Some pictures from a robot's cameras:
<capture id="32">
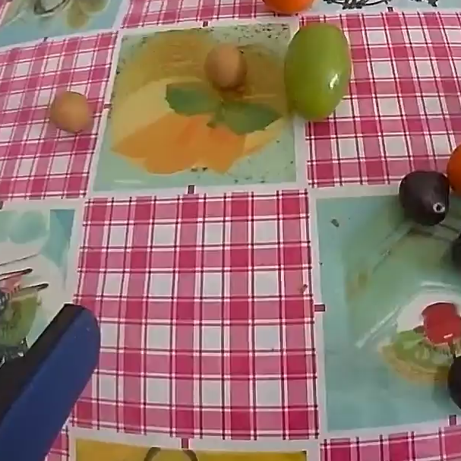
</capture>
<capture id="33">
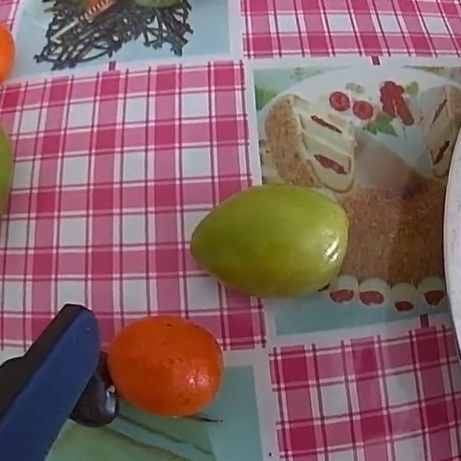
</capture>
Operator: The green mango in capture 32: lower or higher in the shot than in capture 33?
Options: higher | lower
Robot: higher
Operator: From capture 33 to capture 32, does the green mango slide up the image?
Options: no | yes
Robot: yes
